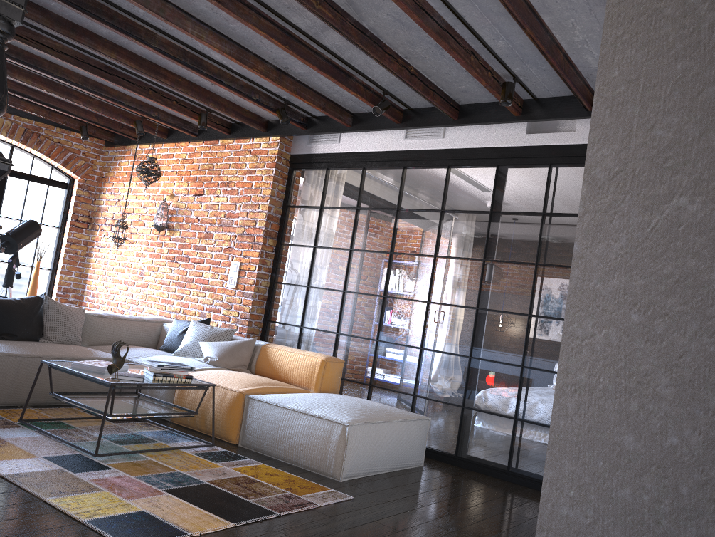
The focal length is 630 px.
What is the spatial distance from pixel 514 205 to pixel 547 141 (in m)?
0.52

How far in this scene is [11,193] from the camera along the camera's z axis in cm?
4036

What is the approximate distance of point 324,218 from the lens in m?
5.84

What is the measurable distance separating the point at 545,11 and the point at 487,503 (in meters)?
2.81

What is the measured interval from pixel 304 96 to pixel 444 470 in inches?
119

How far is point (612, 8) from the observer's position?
66cm

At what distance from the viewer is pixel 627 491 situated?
580 millimetres

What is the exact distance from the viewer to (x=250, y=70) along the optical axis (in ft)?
14.9

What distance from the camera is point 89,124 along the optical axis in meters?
7.37

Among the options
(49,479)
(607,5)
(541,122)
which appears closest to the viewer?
(607,5)

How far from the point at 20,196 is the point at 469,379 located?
4267 centimetres

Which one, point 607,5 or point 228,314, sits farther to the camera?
point 228,314

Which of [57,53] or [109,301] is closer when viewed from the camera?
[57,53]

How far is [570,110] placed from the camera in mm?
4377

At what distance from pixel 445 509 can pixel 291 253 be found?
313 centimetres

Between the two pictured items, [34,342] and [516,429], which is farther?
[34,342]

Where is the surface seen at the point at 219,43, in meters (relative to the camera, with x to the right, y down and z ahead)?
(-0.93, -1.52, 4.27)

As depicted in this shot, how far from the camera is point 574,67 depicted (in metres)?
3.90

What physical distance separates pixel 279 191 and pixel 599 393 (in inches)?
223

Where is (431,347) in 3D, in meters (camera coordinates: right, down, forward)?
(0.59, 0.63, 4.99)

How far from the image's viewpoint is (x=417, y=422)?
442cm

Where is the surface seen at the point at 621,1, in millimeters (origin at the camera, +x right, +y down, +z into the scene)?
(274, -277, 656)

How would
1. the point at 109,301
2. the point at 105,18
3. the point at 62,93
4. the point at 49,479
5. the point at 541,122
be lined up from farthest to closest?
the point at 109,301
the point at 62,93
the point at 541,122
the point at 105,18
the point at 49,479
